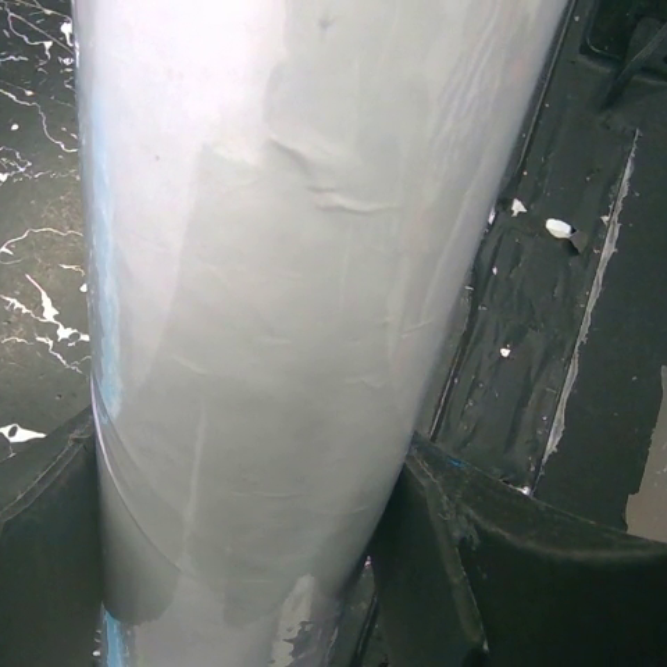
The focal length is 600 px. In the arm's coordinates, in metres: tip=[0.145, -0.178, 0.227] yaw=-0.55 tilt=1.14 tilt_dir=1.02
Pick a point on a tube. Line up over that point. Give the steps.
Tube: at (300, 124)
Spot straight below the gripper: (238, 410)
Error right in the image ~ 0.010 m
Error up in the image ~ 0.017 m
Image right, in the arm's axes = (cos(yaw), sin(yaw)) = (cos(-0.55), sin(-0.55)) = (0.853, -0.523)
Image up, in the arm's axes = (-sin(yaw), cos(yaw)) = (0.523, 0.853)
Move = error right * image right + error up * image up = 0.010 * (0.853, -0.523) + 0.017 * (0.523, 0.853) = (0.017, 0.009) m
Goal = tip + move = (0.145, -0.178) + (0.017, 0.009) = (0.162, -0.169) m
Distance to move = sqrt(0.017**2 + 0.009**2) = 0.019 m
Lined up before the move (within 0.02 m)? 0.019 < 0.02, so yes
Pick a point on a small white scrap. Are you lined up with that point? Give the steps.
Small white scrap: at (559, 228)
Spot straight below the gripper: (238, 410)
Error right in the image ~ 0.201 m
Error up in the image ~ 0.147 m
Image right, in the arm's axes = (cos(yaw), sin(yaw)) = (cos(-0.55), sin(-0.55)) = (0.853, -0.523)
Image up, in the arm's axes = (-sin(yaw), cos(yaw)) = (0.523, 0.853)
Move = error right * image right + error up * image up = 0.201 * (0.853, -0.523) + 0.147 * (0.523, 0.853) = (0.248, 0.020) m
Goal = tip + move = (0.145, -0.178) + (0.248, 0.020) = (0.393, -0.158) m
Distance to move = sqrt(0.248**2 + 0.020**2) = 0.249 m
Lined up (within 0.02 m)? 0.249 >= 0.02, so no
